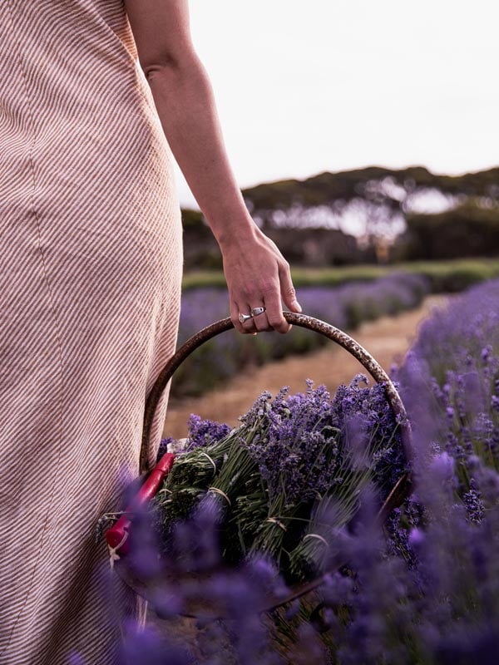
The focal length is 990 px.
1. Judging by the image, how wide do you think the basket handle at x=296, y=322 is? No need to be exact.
274 millimetres.
